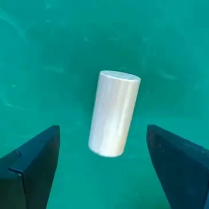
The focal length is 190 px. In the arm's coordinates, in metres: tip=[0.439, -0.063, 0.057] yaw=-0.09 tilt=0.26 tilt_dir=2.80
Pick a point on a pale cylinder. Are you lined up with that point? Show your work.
Pale cylinder: at (114, 113)
Going straight down, the gripper lands at: (114, 119)
Error right in the image ≈ 0.000 m
Error up in the image ≈ 0.005 m
Image right, in the arm's axes = (cos(yaw), sin(yaw)) = (cos(-0.09), sin(-0.09)) = (0.996, -0.090)
Image up, in the arm's axes = (-sin(yaw), cos(yaw)) = (0.090, 0.996)
Move = error right · image right + error up · image up = 0.000 · (0.996, -0.090) + 0.005 · (0.090, 0.996) = (0.000, 0.005) m
Target = tip + move = (0.439, -0.063) + (0.000, 0.005) = (0.439, -0.058) m
Length of the move = √(0.000² + 0.005²) = 0.005 m
Lined up (within 0.02 m)? 0.005 < 0.02, so yes
